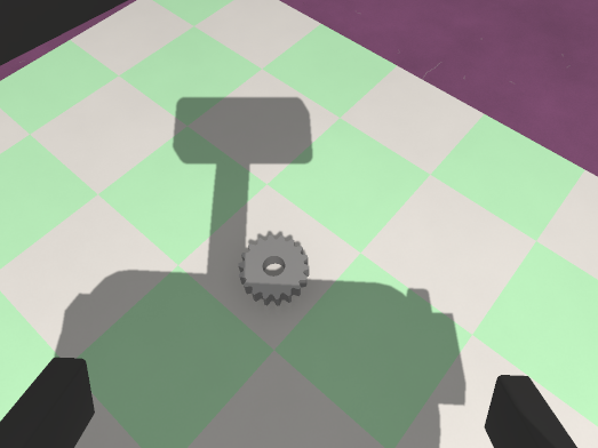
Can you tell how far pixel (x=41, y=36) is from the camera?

Approx. 567 mm

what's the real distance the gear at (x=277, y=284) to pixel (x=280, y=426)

Approx. 54 mm

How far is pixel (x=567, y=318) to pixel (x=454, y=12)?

Approx. 205 mm

